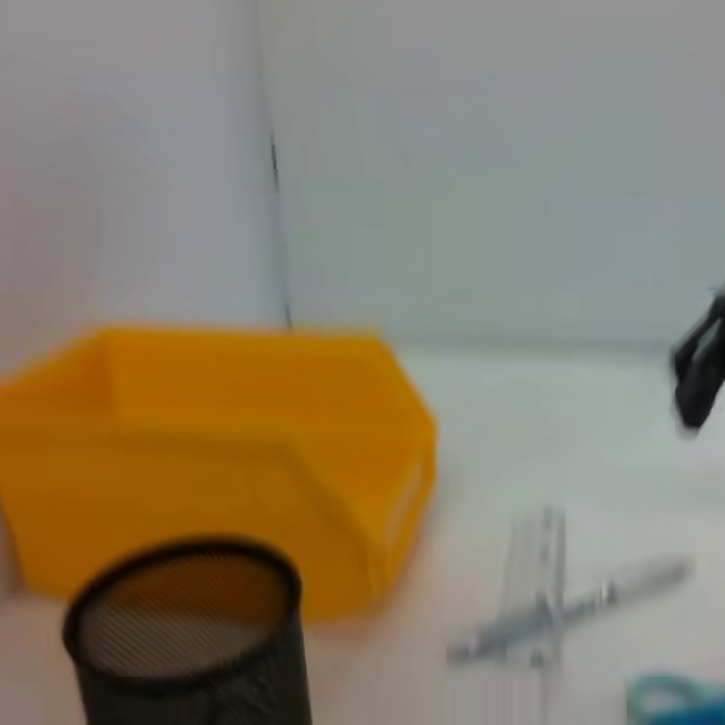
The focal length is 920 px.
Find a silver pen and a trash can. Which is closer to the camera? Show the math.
Silver pen: pixel (645, 580), depth: about 47.9 cm
Trash can: pixel (185, 635), depth: about 36.8 cm
Comparison: 36.8 < 47.9
Closer to the camera: trash can
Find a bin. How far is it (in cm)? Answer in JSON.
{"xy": [141, 438], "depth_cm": 44.0}
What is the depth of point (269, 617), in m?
0.36
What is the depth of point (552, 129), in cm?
76.0
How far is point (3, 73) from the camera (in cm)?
49.3
